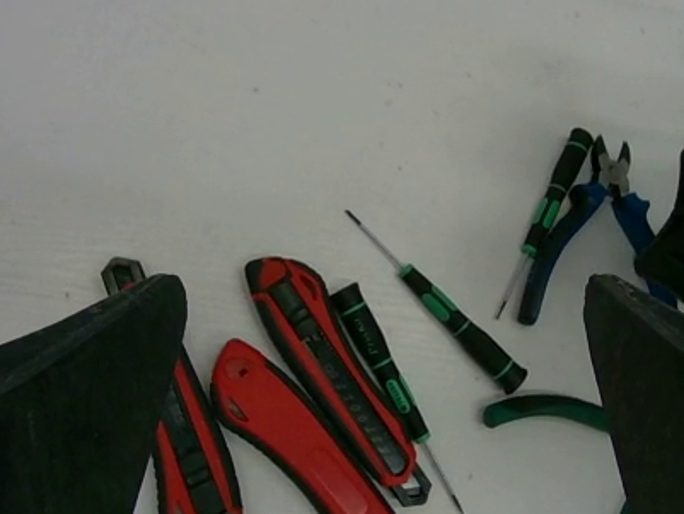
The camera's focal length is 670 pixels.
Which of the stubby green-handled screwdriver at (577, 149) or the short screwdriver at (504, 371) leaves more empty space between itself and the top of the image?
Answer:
the short screwdriver
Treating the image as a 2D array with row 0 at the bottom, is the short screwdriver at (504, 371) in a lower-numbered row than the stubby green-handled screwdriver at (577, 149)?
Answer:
yes
